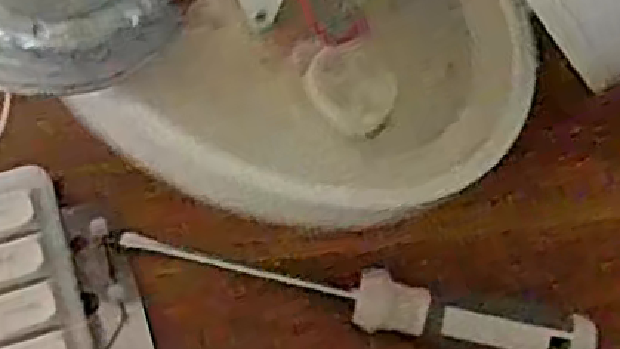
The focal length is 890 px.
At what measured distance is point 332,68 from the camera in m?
0.30

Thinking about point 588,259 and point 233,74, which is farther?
point 588,259

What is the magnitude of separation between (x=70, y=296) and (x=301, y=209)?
0.348 ft

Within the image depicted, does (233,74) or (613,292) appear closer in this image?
(233,74)

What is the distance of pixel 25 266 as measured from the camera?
0.33m

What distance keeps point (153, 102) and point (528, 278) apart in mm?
170

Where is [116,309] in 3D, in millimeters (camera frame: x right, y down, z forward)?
(-74, 52, 339)

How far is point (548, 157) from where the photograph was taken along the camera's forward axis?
1.203ft

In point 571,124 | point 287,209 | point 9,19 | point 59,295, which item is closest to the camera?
point 9,19

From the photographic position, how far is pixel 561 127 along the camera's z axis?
1.210 ft

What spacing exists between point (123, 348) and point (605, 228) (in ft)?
0.64

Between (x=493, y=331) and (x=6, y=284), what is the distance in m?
0.18

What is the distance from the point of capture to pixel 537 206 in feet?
1.19

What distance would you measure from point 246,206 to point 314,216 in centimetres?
2.3

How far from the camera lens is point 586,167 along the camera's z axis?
367 millimetres

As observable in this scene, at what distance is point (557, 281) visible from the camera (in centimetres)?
35.8

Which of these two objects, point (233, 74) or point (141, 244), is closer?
point (233, 74)

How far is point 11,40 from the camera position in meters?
0.22

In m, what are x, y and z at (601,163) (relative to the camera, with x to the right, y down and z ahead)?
(0.118, -0.005, 0.367)

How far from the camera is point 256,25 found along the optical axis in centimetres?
30.2

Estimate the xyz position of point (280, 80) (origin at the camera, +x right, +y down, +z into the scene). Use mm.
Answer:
(-10, -32, 301)

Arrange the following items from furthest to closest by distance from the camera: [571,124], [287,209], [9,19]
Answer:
[571,124], [287,209], [9,19]

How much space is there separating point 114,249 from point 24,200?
0.130 feet
